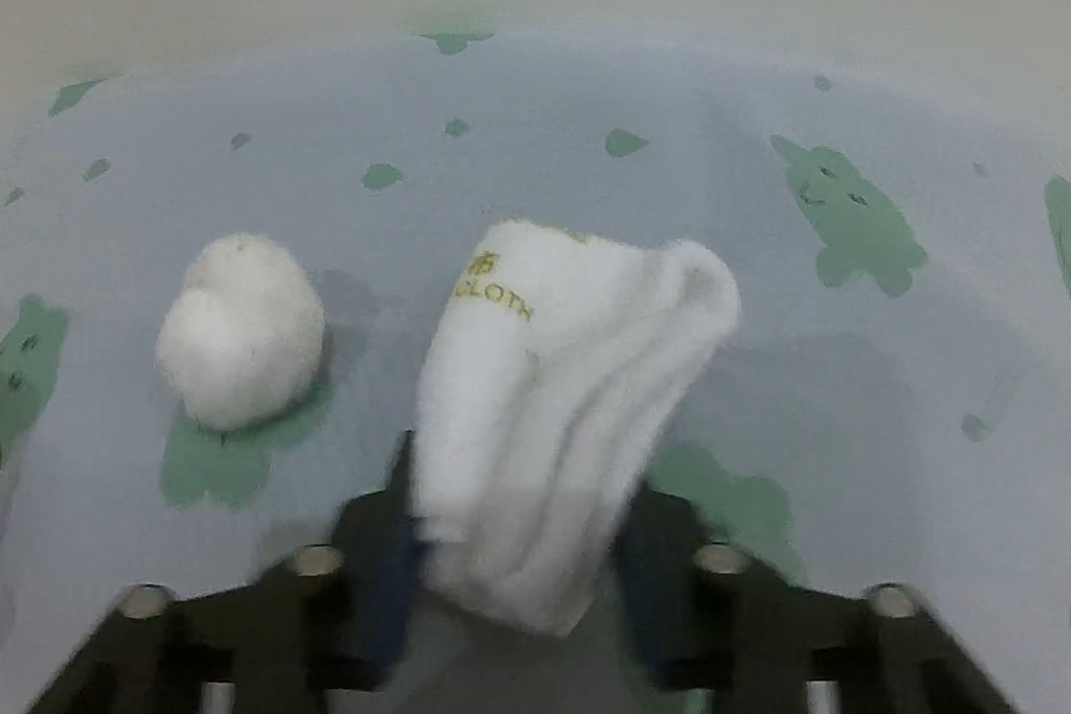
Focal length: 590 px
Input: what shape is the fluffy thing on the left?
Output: it's roughly round, like a slightly lumpy ball.
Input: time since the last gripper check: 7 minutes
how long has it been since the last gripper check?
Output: 7 minutes
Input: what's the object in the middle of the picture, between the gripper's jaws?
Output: it's a folded white cloth with some yellowish printing on it.
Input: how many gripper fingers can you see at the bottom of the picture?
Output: there are two gripper fingers.
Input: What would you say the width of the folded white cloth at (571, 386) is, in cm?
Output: 4.3 centimeters
